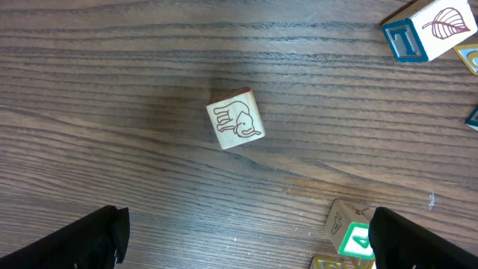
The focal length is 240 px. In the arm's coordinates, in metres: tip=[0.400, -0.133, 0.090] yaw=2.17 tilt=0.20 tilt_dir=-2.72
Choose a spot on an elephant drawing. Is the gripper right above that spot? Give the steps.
Elephant drawing: at (240, 124)
Going straight down, the gripper lands at: (234, 147)
Error right in the image ≈ 0.002 m
Error up in the image ≈ 0.025 m
Image right, in the arm's axes = (cos(yaw), sin(yaw)) = (cos(2.17), sin(2.17)) = (-0.564, 0.826)
Image up, in the arm's axes = (-sin(yaw), cos(yaw)) = (-0.826, -0.564)
Move = error right × image right + error up × image up = 0.002 × (-0.564, 0.826) + 0.025 × (-0.826, -0.564) = (-0.022, -0.012) m
Target = tip + move = (0.400, -0.133) + (-0.022, -0.012) = (0.378, -0.145) m
Distance to move = √((-0.022)² + (-0.012)²) = 0.025 m
Lined up (within 0.02 m)? 0.025 ≥ 0.02, so no
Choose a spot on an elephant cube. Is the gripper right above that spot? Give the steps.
Elephant cube: at (233, 111)
Going straight down, the gripper lands at: (234, 147)
Error right in the image ≈ -0.002 m
Error up in the image ≈ 0.033 m
Image right, in the arm's axes = (cos(yaw), sin(yaw)) = (cos(2.17), sin(2.17)) = (-0.564, 0.826)
Image up, in the arm's axes = (-sin(yaw), cos(yaw)) = (-0.826, -0.564)
Move = error right × image right + error up × image up = -0.002 × (-0.564, 0.826) + 0.033 × (-0.826, -0.564) = (-0.026, -0.020) m
Target = tip + move = (0.400, -0.133) + (-0.026, -0.020) = (0.374, -0.153) m
Distance to move = √((-0.026)² + (-0.020)²) = 0.033 m
Lined up (within 0.02 m)? 0.033 ≥ 0.02, so no
